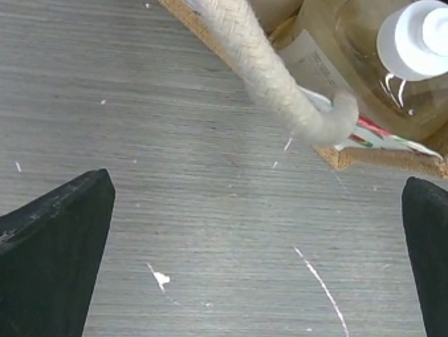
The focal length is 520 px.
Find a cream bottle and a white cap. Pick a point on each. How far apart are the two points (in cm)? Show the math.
Cream bottle: pixel (362, 37), depth ≈ 22.5 cm
White cap: pixel (420, 41), depth ≈ 19.6 cm
Difference in the image plane ≈ 1.8 cm
Depth difference = 22.5 − 19.6 = 2.9 cm
Straight-line distance = √(difference in the image plane² + depth difference²) = √(1.8² + 2.9²) = 3.4 cm
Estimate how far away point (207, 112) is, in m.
0.365
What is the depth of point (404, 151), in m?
0.243
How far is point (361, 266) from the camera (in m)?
0.384
